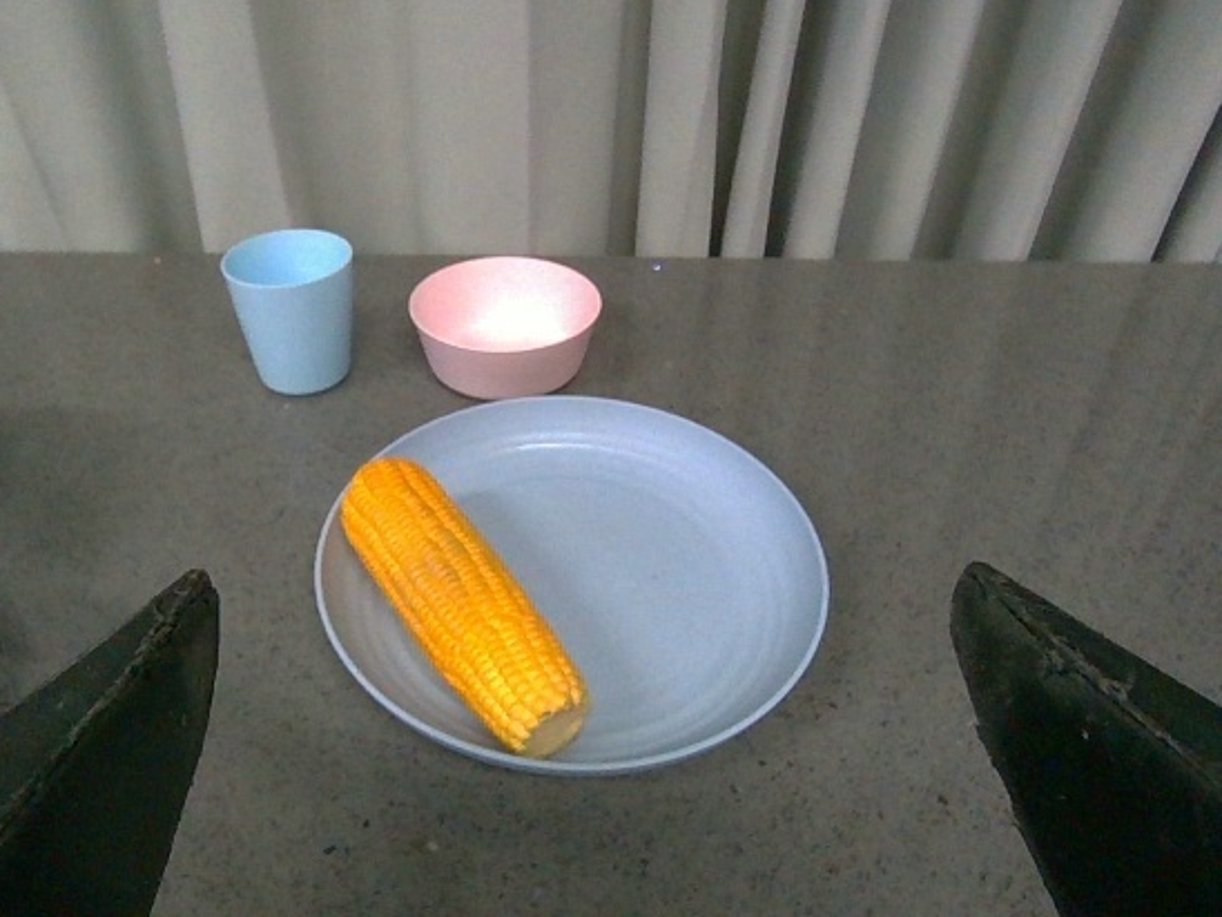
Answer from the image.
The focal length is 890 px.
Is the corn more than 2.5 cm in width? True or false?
True
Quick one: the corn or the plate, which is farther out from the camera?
The plate
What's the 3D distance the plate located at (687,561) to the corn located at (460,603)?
About 13.1 cm
